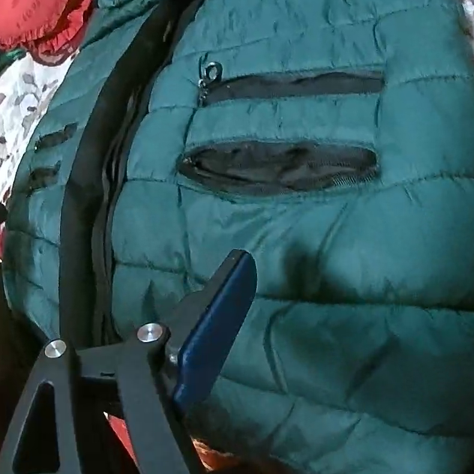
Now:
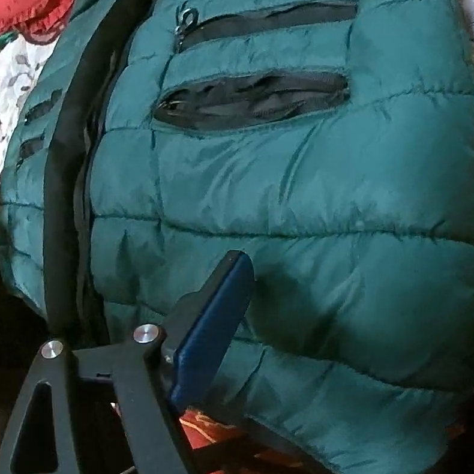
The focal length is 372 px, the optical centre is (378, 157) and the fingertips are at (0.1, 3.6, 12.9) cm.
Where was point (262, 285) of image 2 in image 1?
[296, 344]
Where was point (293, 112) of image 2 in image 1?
[324, 185]
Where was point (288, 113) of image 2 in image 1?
[320, 186]
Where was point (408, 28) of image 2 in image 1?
[435, 109]
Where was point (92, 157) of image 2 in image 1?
[114, 204]
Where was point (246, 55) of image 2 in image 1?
[275, 121]
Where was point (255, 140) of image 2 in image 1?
[288, 210]
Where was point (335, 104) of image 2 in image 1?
[366, 180]
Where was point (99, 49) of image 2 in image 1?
[117, 90]
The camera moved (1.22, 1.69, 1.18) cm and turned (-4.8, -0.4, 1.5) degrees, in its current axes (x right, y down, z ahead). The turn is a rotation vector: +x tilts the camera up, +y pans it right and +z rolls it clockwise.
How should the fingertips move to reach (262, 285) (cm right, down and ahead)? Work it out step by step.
Match in image 1: (296, 344)
Lens distortion: noticeable, but triangulation still works here
With the camera's turn undone = (296, 344) rotated by (4.8, 0.4, -1.5) degrees = (306, 308)
Disparity in x = 306 - 262 = 44 px
Pixels from centre = 306 - 378 = -72 px
Depth = (focal length · move right - pixels from centre · move ahead) / disparity = (372 · 1.22 - (-72) · 1.18) / 44 = (453.84 - (-84.96)) / 44 = 538.8 / 44 = 12.2 cm
Right of the camera ≈ -4.1 cm
Down from the camera ≈ 4.6 cm
Offset = (right, down, depth) - fingertips = (-4.1, 4.6, 12.2) - (0.1, 3.6, 12.9) = (-4.2, 1.0, -0.7) cm
Would the fingertips close on that exact spot? maybe
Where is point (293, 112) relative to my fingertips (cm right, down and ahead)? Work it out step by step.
Match in image 1: (324, 185)
Lens distortion: small
With the camera's turn undone = (324, 185) rotated by (4.8, 0.4, -1.5) degrees = (327, 155)
Disparity in y = 155 - 112 = 43 px
Pixels from centre = 155 - 157 = -2 px
Depth = (focal length · move down - pixels from centre · move ahead) / disparity = (372 · 1.69 - (-2) · 1.18) / 43 = (628.68 - (-2.36)) / 43 = 631.04 / 43 = 14.7 cm
Right of the camera = (x - centre x) · depth / focal length = (293 - 378) · 14.7 / 372 = -3.4 cm
Down from the camera = (y - centre y) · depth / focal length = (112 - 157) · 14.7 / 372 = -1.8 cm
Offset = (right, down, depth) - fingertips = (-3.4, -1.8, 14.7) - (0.1, 3.6, 12.9) = (-3.5, -5.4, 1.8) cm
Would the fingertips close on that exact spot? no
